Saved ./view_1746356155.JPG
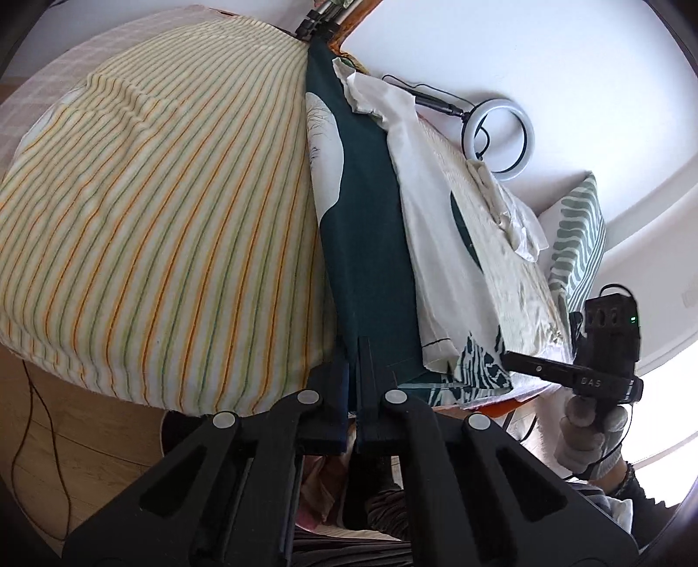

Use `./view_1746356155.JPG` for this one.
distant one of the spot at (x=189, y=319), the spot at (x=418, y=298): spot at (x=418, y=298)
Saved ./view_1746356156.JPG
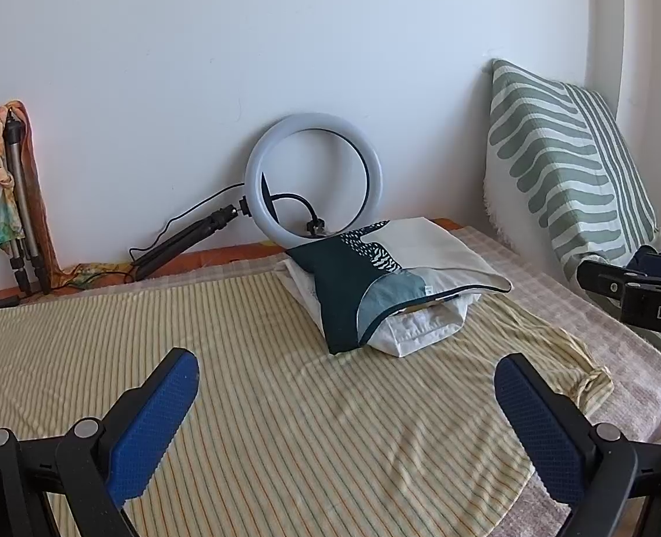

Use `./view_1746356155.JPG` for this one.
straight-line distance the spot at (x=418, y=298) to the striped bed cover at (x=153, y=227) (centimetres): 16
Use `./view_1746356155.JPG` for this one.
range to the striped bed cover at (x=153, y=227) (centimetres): 10
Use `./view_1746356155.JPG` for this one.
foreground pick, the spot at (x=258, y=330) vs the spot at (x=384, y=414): spot at (x=384, y=414)
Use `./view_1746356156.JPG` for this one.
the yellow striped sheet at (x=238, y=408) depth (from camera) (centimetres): 35
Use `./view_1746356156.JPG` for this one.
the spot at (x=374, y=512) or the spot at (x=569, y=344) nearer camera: spot at (x=374, y=512)
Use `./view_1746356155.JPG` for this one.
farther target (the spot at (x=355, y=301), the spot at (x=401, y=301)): spot at (x=401, y=301)
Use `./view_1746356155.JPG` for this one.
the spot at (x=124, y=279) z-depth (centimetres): 8
